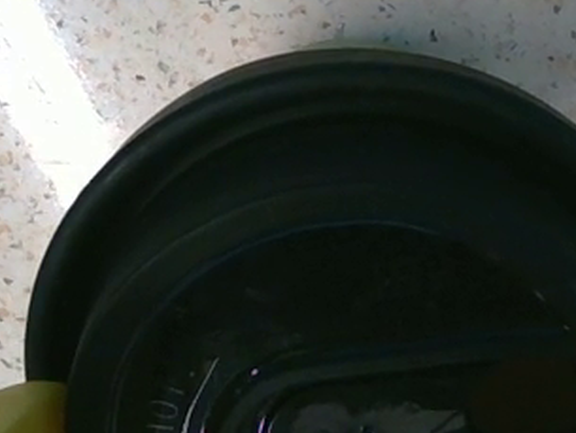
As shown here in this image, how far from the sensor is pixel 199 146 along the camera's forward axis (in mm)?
90

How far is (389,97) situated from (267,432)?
0.138 ft

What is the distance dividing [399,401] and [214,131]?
0.127 feet

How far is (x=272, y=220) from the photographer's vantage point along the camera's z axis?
7.8 cm

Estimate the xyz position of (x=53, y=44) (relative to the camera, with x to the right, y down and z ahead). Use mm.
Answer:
(-62, -46, 198)

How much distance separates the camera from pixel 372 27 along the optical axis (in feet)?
0.618

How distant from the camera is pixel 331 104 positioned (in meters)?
0.087

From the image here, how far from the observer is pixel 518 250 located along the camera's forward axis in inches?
3.06

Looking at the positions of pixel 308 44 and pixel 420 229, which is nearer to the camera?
pixel 420 229

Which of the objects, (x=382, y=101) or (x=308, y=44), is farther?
(x=308, y=44)

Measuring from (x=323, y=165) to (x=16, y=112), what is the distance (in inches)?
5.88

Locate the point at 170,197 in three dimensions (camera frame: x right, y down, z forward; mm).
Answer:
(-14, -2, 89)

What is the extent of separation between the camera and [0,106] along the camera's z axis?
0.674 feet

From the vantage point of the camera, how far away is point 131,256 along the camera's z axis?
3.37 inches

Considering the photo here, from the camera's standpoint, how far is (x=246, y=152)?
0.088m

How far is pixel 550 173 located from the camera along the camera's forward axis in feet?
0.288

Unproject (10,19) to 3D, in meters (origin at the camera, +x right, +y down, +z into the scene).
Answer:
(-0.073, -0.052, 0.196)

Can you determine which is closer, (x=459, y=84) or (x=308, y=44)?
(x=459, y=84)

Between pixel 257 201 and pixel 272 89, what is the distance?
16 mm

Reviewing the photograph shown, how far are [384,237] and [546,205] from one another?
0.021 meters

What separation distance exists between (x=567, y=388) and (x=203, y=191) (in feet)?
0.156
